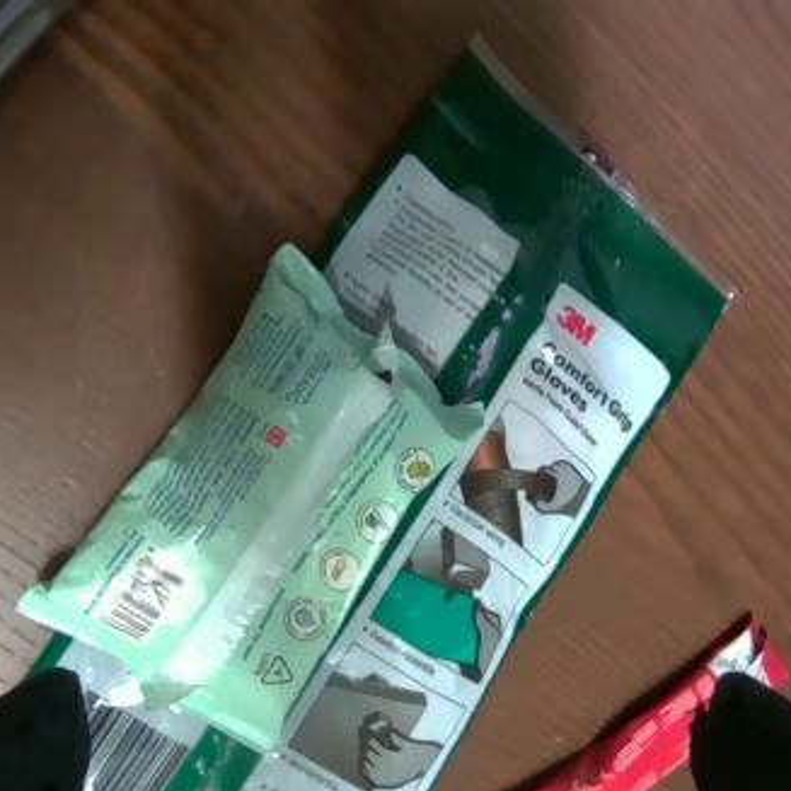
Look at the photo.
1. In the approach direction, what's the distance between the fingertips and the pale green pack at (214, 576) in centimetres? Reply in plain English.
The gripper's remaining advance to be level with the pale green pack at (214, 576) is 10.8 cm.
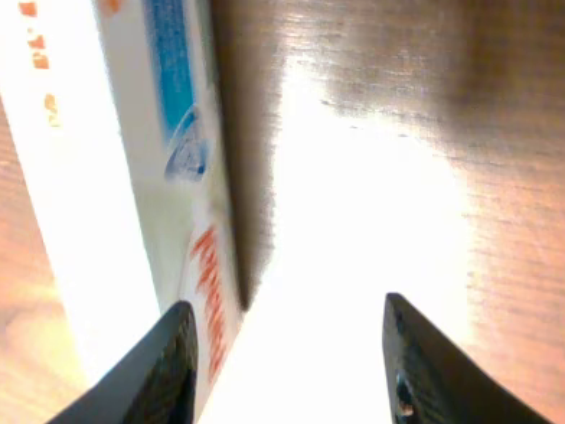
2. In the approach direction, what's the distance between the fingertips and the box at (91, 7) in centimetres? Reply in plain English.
The gripper's remaining advance to be level with the box at (91, 7) is 0.9 cm.
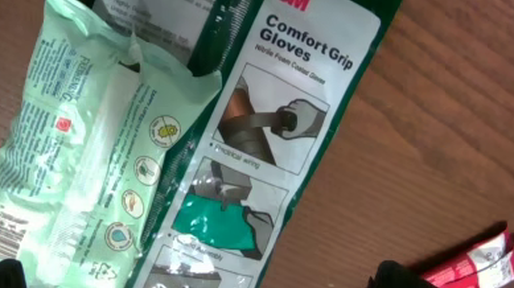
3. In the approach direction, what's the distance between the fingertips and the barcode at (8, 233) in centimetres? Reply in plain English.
The gripper's remaining advance to be level with the barcode at (8, 233) is 7.4 cm.
